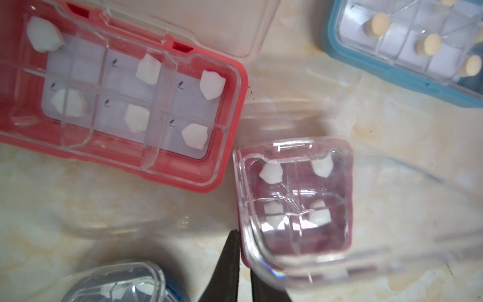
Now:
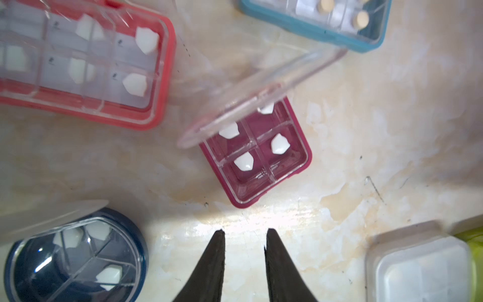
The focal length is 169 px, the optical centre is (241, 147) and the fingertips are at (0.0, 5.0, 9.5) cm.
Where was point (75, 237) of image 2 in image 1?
[122, 291]
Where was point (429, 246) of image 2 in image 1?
out of view
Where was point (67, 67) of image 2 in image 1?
[124, 112]
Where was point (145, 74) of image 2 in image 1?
[207, 125]
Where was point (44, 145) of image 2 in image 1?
[95, 189]
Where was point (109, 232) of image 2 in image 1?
[154, 290]
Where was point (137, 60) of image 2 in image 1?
[198, 107]
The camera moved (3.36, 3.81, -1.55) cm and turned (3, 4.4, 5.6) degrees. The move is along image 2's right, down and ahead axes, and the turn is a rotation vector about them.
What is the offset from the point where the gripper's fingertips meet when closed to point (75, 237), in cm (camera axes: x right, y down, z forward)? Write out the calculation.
Same point in image 1: (122, 291)
Lens distortion: small
Corrected for the turn = (122, 291) rotated by (-3, -4.4, -5.6) degrees = (112, 329)
Disparity in y = 329 - 237 = 92 px
Pixels from centre = 329 - 147 = 182 px
Depth = (focal length · move down - pixels from centre · move ahead) / disparity = (169 · 3.81 - 182 · (-1.55)) / 92 = (643.89 - (-282.1)) / 92 = 925.99 / 92 = 10.1 cm
Right of the camera ≈ -10.0 cm
Down from the camera ≈ 5.1 cm
From the fingertips = (right, down, depth) - fingertips = (-10.0, 5.1, 10.1) - (0.0, 5.0, 9.5) = (-10.0, 0.1, 0.6) cm
Between the fingers? no
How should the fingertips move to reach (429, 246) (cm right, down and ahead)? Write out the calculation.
Same point in image 1: out of view, so can't triangulate
Depth ≈ 15.5 cm
Right of the camera ≈ 17.3 cm
Down from the camera ≈ 8.6 cm
From the fingertips = (right, down, depth) - fingertips = (17.3, 8.6, 15.5) - (0.0, 5.0, 9.5) = (17.3, 3.6, 6.0) cm
Between the fingers? no
